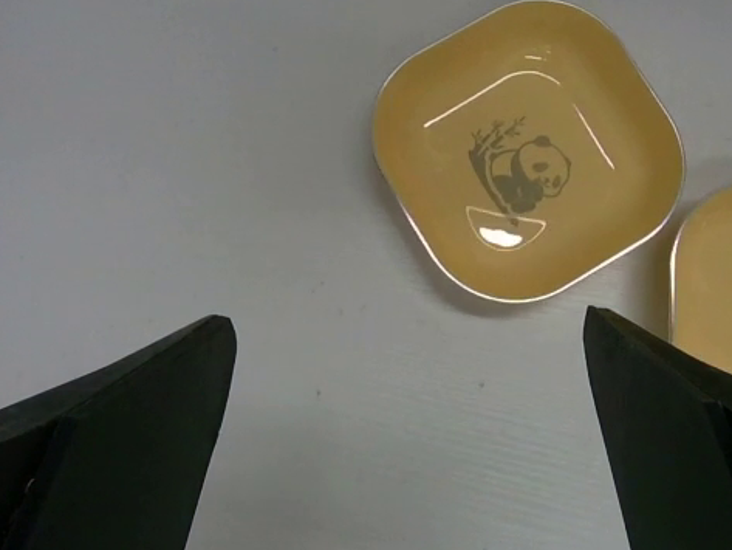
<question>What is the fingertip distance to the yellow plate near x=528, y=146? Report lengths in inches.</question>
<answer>Approximately 8.5 inches.</answer>
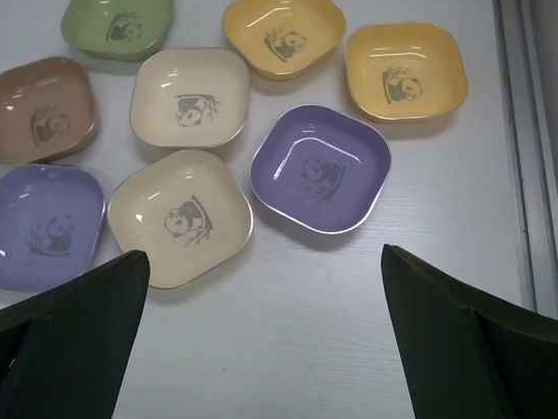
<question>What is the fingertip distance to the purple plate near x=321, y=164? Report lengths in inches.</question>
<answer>Approximately 13.8 inches.</answer>
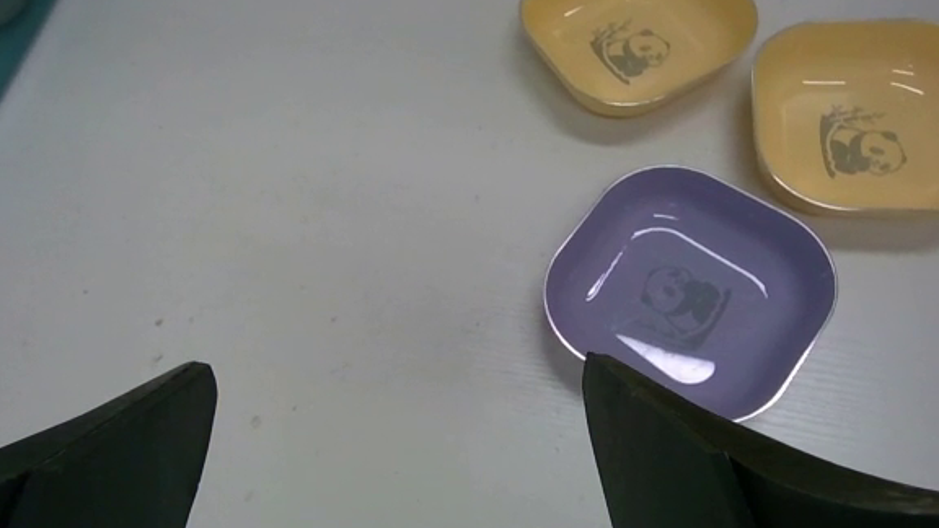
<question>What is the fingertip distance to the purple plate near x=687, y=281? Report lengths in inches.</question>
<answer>Approximately 12.0 inches.</answer>
